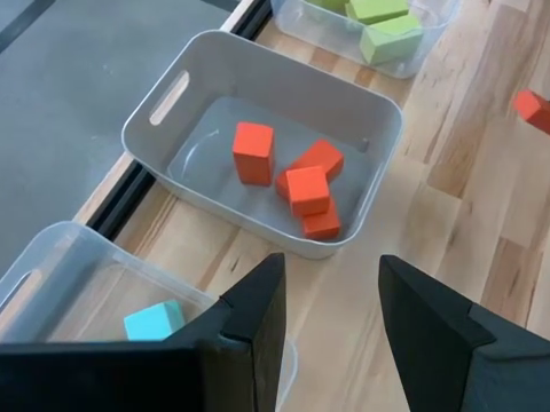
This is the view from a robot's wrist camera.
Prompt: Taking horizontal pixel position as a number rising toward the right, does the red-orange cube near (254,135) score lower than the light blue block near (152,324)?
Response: no

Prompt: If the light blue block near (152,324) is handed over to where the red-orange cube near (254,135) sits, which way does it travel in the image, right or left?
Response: right

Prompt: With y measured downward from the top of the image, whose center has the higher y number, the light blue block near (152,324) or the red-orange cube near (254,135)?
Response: the light blue block

